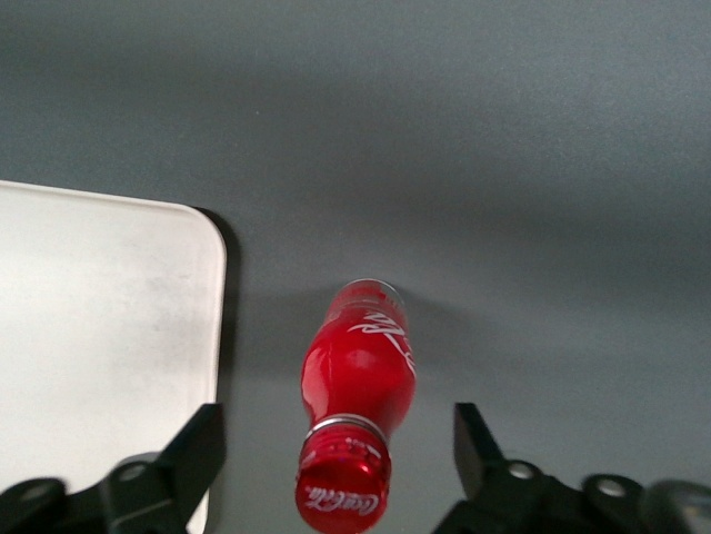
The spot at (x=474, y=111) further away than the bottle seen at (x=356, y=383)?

yes

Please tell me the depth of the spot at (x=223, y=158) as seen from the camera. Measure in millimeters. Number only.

278

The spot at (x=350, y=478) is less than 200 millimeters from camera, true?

yes

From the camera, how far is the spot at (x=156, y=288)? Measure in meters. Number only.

0.291

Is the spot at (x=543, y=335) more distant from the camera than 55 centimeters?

no

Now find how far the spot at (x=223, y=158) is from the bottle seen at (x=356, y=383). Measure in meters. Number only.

0.193

